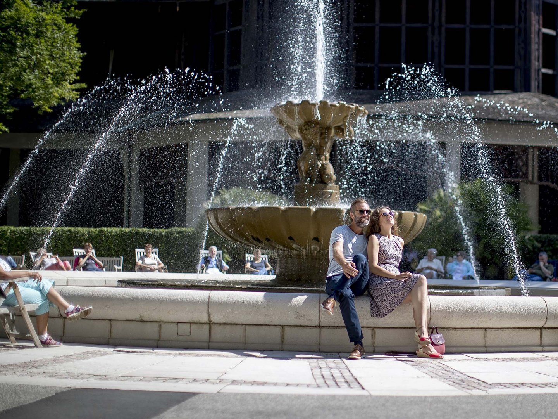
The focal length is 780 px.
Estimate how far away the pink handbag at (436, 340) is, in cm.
659.4
